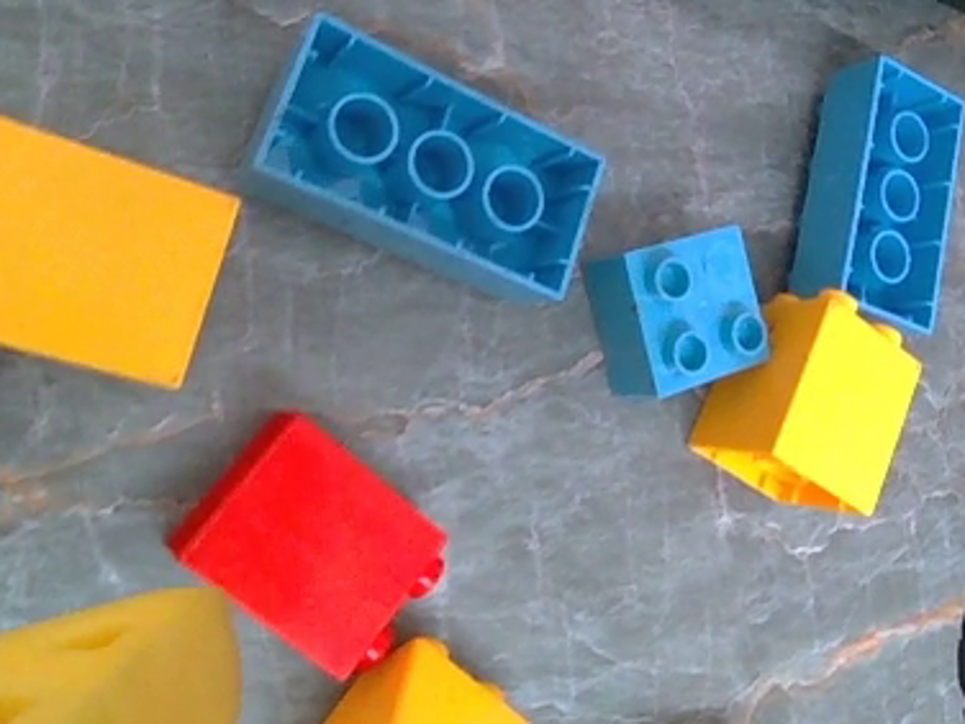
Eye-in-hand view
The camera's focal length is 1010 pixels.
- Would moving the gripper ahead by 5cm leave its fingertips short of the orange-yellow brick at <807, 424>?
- Yes
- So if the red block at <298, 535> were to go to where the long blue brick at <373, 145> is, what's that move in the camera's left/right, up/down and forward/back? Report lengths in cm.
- 1.0cm right, 7.0cm up, 1.4cm forward
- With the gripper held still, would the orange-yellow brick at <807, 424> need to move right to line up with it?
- No
